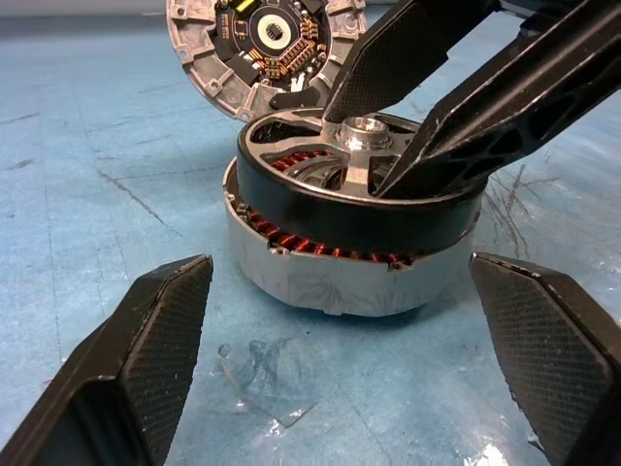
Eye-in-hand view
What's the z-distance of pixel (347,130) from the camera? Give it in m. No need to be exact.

Close to 0.14 m.

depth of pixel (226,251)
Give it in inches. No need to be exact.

Looks like 7 in.

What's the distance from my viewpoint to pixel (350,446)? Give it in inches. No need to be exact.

I'd estimate 4 in.

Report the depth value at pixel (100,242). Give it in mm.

Close to 168 mm.

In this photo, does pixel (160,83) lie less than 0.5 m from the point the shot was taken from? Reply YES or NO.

YES

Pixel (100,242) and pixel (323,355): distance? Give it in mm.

About 112 mm, straight-line.

